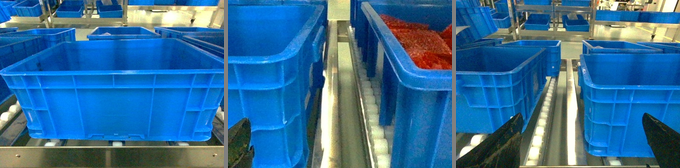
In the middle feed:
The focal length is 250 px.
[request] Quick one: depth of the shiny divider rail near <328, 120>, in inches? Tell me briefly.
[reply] It's about 18 inches away.
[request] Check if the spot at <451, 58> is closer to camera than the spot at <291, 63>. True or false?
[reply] false
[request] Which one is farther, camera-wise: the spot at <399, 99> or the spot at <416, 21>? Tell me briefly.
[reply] The spot at <416, 21>, it's more distant.
